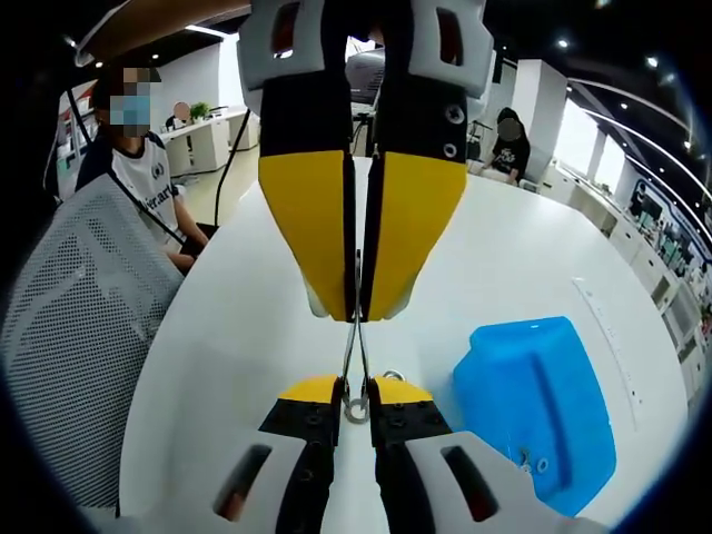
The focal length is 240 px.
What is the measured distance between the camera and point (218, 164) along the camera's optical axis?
254.7cm

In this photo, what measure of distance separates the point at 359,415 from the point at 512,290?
230 mm

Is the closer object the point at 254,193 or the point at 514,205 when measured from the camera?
the point at 254,193

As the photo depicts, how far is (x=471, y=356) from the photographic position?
5.50 inches

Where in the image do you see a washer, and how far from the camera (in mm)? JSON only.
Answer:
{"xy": [357, 409], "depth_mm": 144}

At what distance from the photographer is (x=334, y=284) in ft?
0.202

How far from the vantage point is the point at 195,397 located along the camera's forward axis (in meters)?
0.128

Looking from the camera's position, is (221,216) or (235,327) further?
(221,216)

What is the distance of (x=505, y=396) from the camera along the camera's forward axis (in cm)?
14.8

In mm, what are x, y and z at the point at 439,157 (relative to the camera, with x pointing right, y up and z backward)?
(19, 27, -48)

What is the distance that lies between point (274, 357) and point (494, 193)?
0.611 meters

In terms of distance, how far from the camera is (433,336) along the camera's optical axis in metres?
0.195

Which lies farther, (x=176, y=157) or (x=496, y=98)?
(x=496, y=98)

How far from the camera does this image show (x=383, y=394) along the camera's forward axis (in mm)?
86

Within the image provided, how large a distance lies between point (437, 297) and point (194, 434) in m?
0.251

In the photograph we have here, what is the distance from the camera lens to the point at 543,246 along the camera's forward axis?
345 millimetres

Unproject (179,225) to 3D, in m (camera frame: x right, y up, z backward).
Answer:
(-0.580, 0.152, -0.591)

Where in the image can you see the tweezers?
[357, 334]

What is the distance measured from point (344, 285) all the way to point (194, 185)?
313.7 cm
